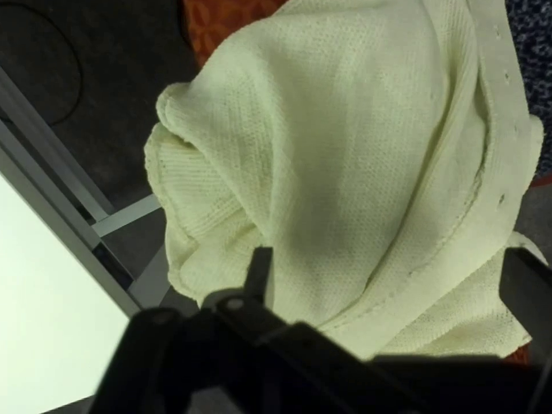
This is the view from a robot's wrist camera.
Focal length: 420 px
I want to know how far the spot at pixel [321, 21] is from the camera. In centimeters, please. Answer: Roughly 16.5cm.
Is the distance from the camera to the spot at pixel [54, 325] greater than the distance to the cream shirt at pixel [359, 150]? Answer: Yes.
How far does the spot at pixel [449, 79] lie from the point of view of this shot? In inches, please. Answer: It's about 8.4in away.
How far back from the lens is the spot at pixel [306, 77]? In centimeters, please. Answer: I'd estimate 17.1cm.
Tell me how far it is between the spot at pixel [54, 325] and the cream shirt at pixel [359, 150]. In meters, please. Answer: I'd say 0.516m.
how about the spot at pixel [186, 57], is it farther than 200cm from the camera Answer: No.
